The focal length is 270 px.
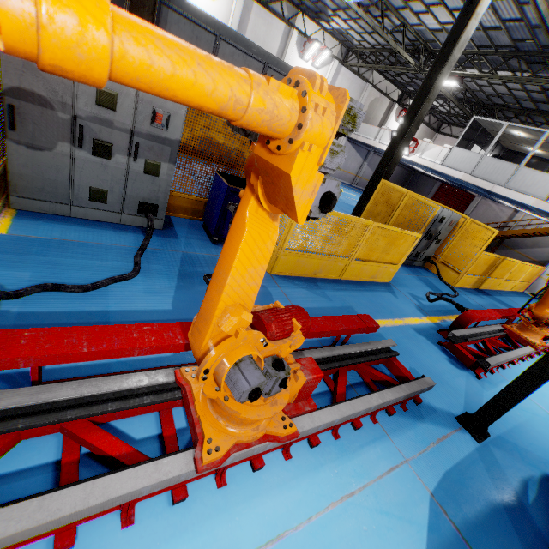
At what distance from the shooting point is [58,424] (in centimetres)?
192

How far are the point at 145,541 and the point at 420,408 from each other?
11.4ft

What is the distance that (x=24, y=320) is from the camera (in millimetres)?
2650

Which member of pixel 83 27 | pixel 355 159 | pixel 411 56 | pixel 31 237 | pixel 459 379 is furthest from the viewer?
pixel 355 159

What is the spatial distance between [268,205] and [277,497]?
229cm

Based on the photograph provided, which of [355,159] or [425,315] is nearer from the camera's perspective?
[425,315]

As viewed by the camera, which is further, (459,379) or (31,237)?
(459,379)

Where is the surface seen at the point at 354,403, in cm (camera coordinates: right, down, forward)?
(83, 134, 284)

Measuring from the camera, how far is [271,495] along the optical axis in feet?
7.24

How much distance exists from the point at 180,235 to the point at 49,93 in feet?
8.54

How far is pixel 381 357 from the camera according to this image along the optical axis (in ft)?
12.7

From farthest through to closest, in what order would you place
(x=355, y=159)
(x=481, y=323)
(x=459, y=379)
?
(x=355, y=159) > (x=481, y=323) > (x=459, y=379)

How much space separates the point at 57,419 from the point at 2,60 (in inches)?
160

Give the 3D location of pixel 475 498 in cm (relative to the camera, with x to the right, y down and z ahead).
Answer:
(212, 237, 290)

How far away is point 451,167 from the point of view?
57.3 ft

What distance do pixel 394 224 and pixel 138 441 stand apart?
7498 mm

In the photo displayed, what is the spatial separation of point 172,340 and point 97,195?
3.33 metres

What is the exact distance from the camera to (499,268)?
10922 millimetres

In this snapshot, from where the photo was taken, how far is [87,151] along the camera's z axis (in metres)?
3.99

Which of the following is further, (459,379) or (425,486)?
(459,379)

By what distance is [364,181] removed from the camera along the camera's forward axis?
29.6 m

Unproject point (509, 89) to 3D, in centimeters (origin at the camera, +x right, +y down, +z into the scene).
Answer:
(1389, -1090, 1619)

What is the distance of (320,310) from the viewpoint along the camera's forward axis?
491 cm
